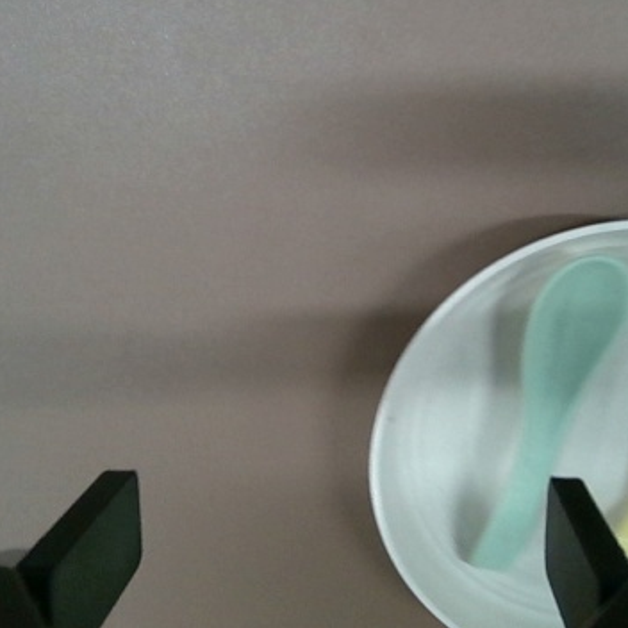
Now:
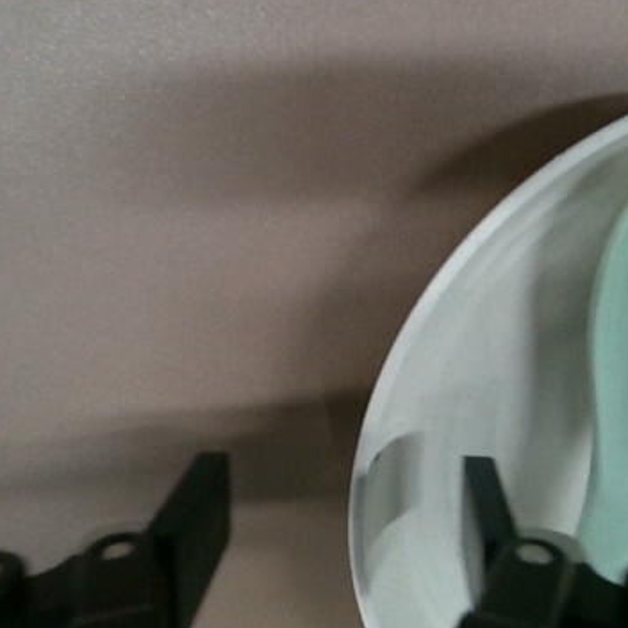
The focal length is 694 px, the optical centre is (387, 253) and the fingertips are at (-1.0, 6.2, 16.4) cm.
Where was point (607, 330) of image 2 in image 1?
[531, 357]
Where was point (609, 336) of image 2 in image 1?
[532, 360]
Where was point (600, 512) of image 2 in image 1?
[525, 468]
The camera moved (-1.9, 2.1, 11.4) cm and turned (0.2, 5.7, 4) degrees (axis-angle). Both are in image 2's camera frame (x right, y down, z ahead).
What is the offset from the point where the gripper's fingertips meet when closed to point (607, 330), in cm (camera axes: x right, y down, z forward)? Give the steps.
In image 1: (531, 357)
Lens distortion: small
Without the rotation = (531, 357) rotated by (-0.2, -5.7, -4) degrees = (467, 350)
Parallax in x = 467 − 607 = -140 px
Pixels from centre = 467 − 387 = 80 px
Depth = (focal length × move right − pixels from centre × move ahead) / parallax = (694 × (-1.9) − 80 × 11.4) / (-140) = (-1318.6 − 912) / (-140) = -2230.6 / (-140) = 15.9 cm
Right of the camera = (x − centre x) × depth / focal length = (607 − 387) × 15.9 / 694 = 5.0 cm
Down from the camera = (y − centre y) × depth / focal length = (330 − 253) × 15.9 / 694 = 1.8 cm
From the fingertips = (right, down, depth) − fingertips = (5.0, 1.8, 15.9) − (-1.0, 6.2, 16.4) = (6.0, -4.4, -0.5) cm
Between the fingers? no
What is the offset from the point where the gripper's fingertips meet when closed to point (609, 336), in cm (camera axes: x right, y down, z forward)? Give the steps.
In image 1: (532, 360)
Lens distortion: small
Without the rotation = (532, 360) rotated by (-0.2, -5.7, -4) degrees = (468, 353)
Parallax in x = 468 − 609 = -141 px
Pixels from centre = 468 − 387 = 81 px
Depth = (focal length × move right − pixels from centre × move ahead) / parallax = (694 × (-1.9) − 81 × 11.4) / (-141) = (-1318.6 − 923.4) / (-141) = -2242 / (-141) = 15.9 cm
Right of the camera = (x − centre x) × depth / focal length = (609 − 387) × 15.9 / 694 = 5.1 cm
Down from the camera = (y − centre y) × depth / focal length = (336 − 253) × 15.9 / 694 = 1.9 cm
From the fingertips = (right, down, depth) − fingertips = (5.1, 1.9, 15.9) − (-1.0, 6.2, 16.4) = (6.1, -4.3, -0.5) cm
Between the fingers? no
